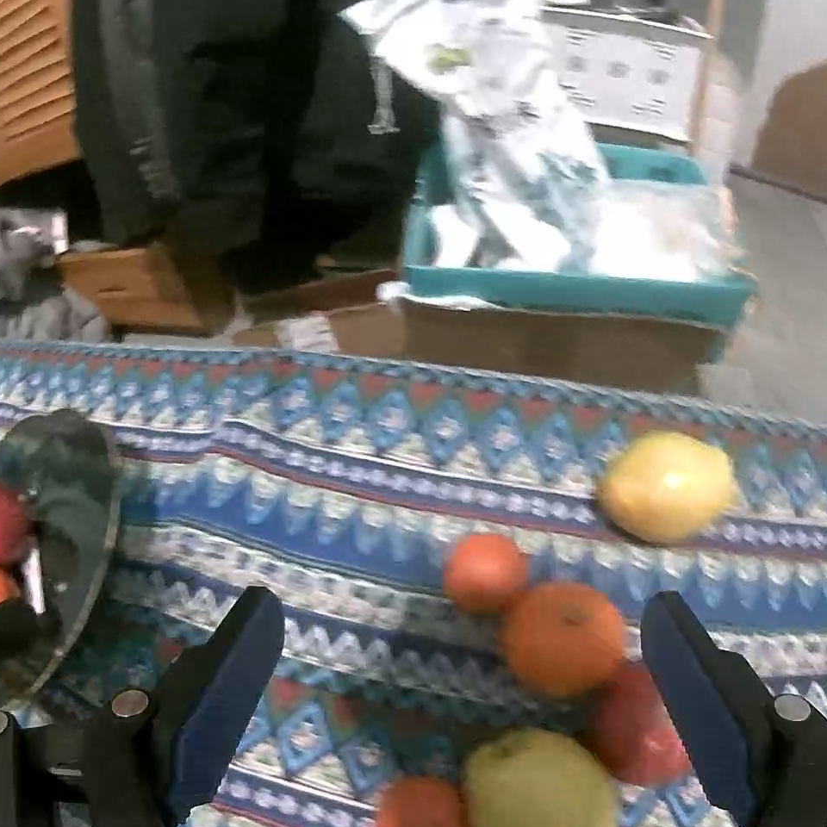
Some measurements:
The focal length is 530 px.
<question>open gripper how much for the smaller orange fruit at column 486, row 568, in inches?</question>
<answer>about 1.7 inches</answer>
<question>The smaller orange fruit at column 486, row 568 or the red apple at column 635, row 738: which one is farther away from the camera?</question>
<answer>the smaller orange fruit</answer>
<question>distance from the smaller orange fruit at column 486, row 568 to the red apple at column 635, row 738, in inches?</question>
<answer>about 4.5 inches</answer>
